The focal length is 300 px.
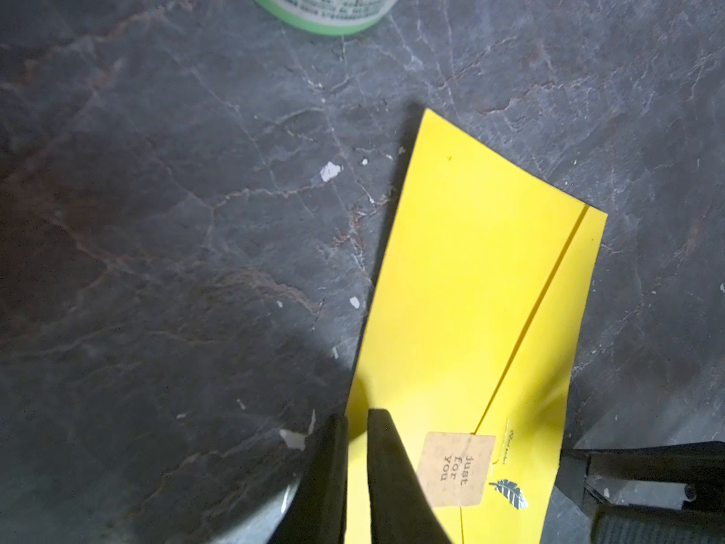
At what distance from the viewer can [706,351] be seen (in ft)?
0.648

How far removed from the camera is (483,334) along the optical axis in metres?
0.116

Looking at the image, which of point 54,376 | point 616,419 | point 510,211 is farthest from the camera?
point 616,419

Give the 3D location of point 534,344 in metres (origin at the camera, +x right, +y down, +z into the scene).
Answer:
(0.071, 0.028, 0.128)

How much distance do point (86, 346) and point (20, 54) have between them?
0.191ft

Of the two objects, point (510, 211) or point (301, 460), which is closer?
point (301, 460)

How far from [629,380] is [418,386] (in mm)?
133

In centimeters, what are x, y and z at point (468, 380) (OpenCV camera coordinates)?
(3.9, 3.8, 11.6)

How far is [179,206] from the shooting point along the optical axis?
73 mm

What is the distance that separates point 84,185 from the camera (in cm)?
6.5

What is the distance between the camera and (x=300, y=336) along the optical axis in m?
0.089

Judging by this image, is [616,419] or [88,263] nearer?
[88,263]

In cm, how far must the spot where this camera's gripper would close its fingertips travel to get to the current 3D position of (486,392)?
5.4

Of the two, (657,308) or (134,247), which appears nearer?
(134,247)

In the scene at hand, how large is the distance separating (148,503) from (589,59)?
0.212 metres

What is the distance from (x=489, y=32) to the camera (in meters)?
0.106

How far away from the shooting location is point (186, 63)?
7.1 cm

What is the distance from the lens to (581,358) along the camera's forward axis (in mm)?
144

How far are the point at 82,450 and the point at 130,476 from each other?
0.040 ft

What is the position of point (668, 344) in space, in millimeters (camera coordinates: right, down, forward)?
(173, 38, 177)

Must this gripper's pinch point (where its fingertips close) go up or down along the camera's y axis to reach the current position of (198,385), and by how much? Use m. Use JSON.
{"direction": "up", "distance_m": 0.020}

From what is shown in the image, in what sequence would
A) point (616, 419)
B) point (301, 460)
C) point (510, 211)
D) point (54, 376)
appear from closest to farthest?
point (54, 376) < point (301, 460) < point (510, 211) < point (616, 419)

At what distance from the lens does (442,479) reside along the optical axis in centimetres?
11.5

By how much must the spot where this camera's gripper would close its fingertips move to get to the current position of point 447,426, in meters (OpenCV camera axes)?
(0.032, 0.006, 0.017)

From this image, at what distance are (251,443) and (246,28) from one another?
0.103 meters

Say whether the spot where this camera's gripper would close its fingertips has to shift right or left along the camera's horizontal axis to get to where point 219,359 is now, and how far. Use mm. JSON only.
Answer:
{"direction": "left", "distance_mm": 36}

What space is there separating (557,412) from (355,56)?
157 millimetres
